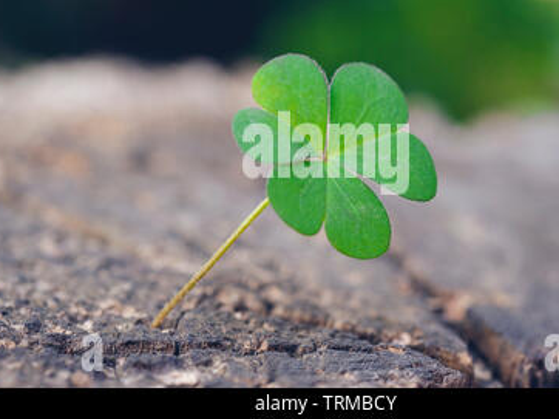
Query: Looking at this picture, how long is the plant sprout at pixel 329,156? Reply in plain English.
Result: The physical length of the plant sprout at pixel 329,156 comes to roughly 4.0 centimetres.
Query: Could you tell me the width of the plant sprout at pixel 329,156? Reply in plain English.
Result: Side to side, the width of the plant sprout at pixel 329,156 is about 2.4 centimetres.
Query: What is the distance between the camera and the plant sprout at pixel 329,156? Reply in plain English.
Result: The range from the camera to the plant sprout at pixel 329,156 is 11.9 centimetres.
Query: Tell me how long the thin stem at pixel 209,263 is, end to end. Reply in plain English.
Result: Along its longest axis, the thin stem at pixel 209,263 measures 2.1 centimetres.
Query: Estimate how far the thin stem at pixel 209,263 lies from the plant sprout at pixel 329,156 in the physical scene. Reply in plain English.
Result: distance from the plant sprout at pixel 329,156 to the thin stem at pixel 209,263 is roughly 1.9 centimetres
